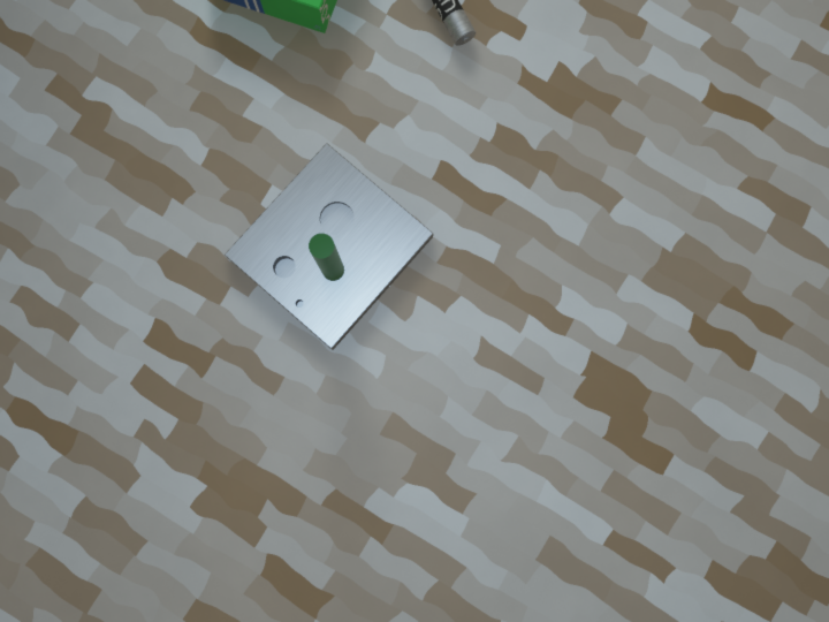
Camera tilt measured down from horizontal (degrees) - 82°
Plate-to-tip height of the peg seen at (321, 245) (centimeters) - 6.6 centimeters
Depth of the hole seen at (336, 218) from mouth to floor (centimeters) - 0.4 centimeters
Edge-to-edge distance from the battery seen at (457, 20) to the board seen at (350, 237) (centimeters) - 9.9 centimeters
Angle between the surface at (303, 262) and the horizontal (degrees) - 0°
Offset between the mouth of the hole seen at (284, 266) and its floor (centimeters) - 0.9 centimeters
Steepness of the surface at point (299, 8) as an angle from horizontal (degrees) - 89°
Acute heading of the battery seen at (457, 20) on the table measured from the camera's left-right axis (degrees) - 63°
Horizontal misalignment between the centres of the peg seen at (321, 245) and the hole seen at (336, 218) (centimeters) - 3.1 centimeters
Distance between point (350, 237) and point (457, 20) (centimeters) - 14.7 centimeters
